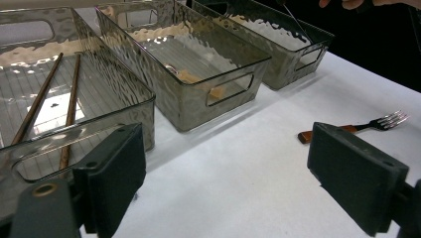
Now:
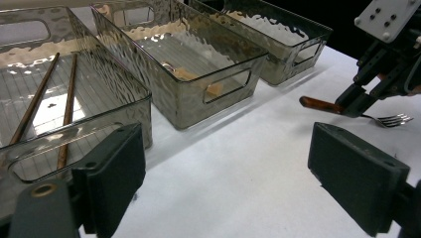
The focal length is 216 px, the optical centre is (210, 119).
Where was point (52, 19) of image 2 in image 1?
[56, 19]
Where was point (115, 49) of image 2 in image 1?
[119, 50]
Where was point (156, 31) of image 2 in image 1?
[159, 33]
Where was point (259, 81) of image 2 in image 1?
[261, 85]
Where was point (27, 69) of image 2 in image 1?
[30, 69]
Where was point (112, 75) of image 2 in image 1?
[116, 76]
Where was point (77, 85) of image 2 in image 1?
[80, 86]
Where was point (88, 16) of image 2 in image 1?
[93, 17]
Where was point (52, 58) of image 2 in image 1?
[55, 58]
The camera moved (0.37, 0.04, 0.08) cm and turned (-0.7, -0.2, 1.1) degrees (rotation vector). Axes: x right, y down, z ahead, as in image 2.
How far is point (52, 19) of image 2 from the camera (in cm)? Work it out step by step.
Same point in image 1: (56, 19)
Lens distortion: small
With the camera's turn undone = (56, 19) rotated by (0.7, 0.2, -1.1) degrees = (54, 19)
Disparity in x = 54 − 52 = 2 px, too small to triangulate
Depth by eye ≈ 32.1 cm
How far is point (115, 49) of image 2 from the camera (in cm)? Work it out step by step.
Same point in image 1: (119, 50)
Lens distortion: small
With the camera's turn undone = (119, 50) rotated by (0.7, 0.2, -1.1) degrees = (118, 49)
Disparity in x = 118 − 115 = 3 px, too small to triangulate
Depth by eye ≈ 33.5 cm
